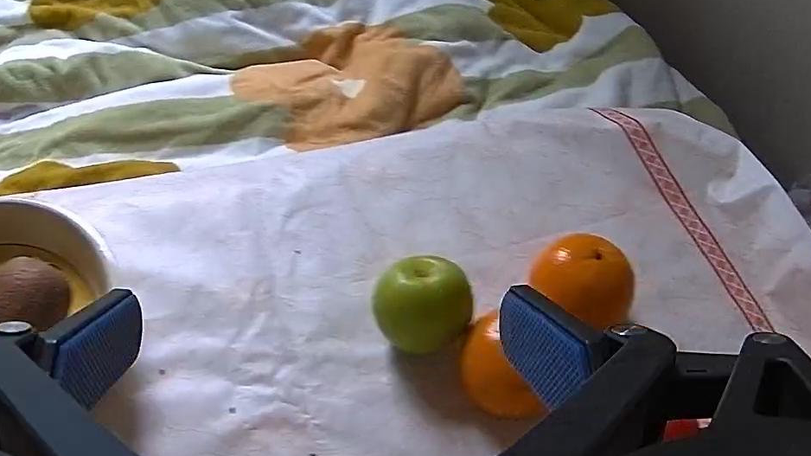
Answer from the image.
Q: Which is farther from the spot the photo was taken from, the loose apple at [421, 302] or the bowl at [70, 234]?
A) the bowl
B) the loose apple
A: A)
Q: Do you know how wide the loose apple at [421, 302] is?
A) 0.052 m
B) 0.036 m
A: A)
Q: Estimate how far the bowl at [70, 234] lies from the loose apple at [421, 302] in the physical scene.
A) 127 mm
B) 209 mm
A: B)
